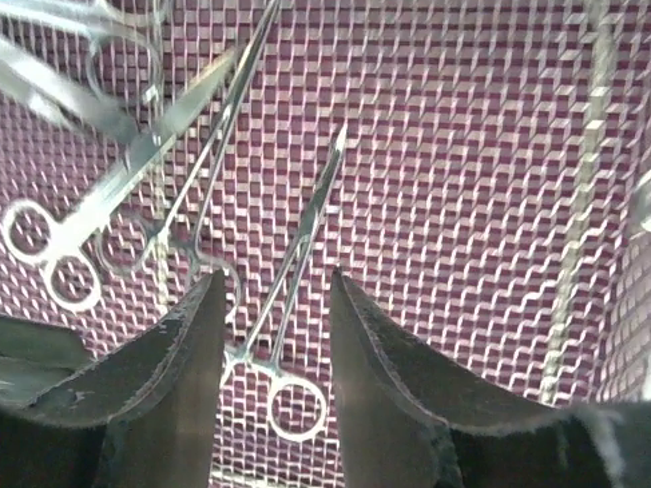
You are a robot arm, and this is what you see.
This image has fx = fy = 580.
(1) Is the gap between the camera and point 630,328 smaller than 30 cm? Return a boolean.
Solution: true
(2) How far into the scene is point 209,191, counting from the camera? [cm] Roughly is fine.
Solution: 22 cm
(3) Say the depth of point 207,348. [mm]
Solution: 119 mm
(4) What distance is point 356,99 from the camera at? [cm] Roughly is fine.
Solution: 20 cm
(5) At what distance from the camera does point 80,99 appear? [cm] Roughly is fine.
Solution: 22 cm
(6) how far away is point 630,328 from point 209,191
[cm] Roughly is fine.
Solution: 16 cm
